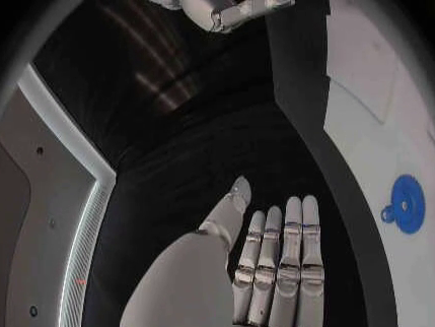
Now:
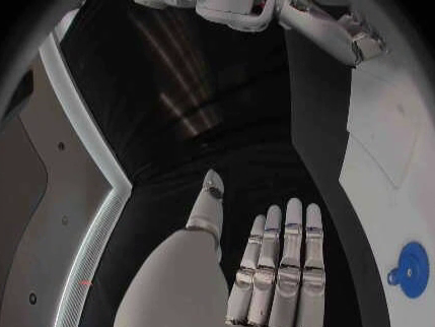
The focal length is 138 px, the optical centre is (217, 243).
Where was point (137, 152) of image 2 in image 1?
[117, 138]
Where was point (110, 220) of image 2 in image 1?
[98, 213]
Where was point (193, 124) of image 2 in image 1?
[171, 97]
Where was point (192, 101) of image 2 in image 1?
[168, 74]
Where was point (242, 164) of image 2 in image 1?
[226, 130]
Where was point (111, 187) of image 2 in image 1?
[94, 179]
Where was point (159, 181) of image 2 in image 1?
[143, 162]
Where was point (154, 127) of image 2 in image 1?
[132, 108]
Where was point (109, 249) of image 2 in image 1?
[100, 242]
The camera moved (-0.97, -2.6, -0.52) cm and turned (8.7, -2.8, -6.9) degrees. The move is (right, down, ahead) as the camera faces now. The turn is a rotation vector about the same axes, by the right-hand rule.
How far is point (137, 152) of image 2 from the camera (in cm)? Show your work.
Match in image 1: (117, 138)
Lens distortion: too large to triangulate
Depth by eye ≈ 123.9 cm
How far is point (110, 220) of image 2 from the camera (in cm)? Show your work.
Match in image 1: (98, 213)
Lens distortion: too large to triangulate
Depth by eye ≈ 127.7 cm
